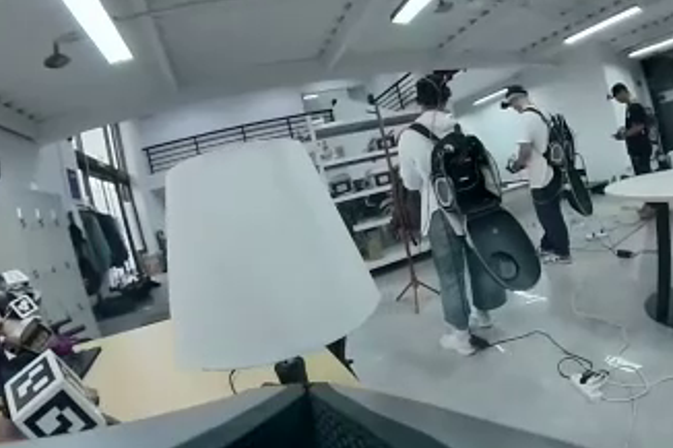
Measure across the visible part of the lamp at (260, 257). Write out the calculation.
Actual span ≈ 17.3 cm
Endpoints: (231, 142), (287, 358)
Span in the image = √((287 - 231)² + (358 - 142)²) = 223 px
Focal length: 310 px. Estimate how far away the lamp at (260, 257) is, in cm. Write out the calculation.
Distance = focal length × actual span / span in the image = 310 × 17.3 / 223 = 24.0 cm
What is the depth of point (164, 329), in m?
1.020
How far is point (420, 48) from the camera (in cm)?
398.4
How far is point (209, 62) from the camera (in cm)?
323.5
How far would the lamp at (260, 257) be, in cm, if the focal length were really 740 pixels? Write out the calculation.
Distance = focal length × actual span / span in the image = 740 × 17.3 / 223 = 57.4 cm
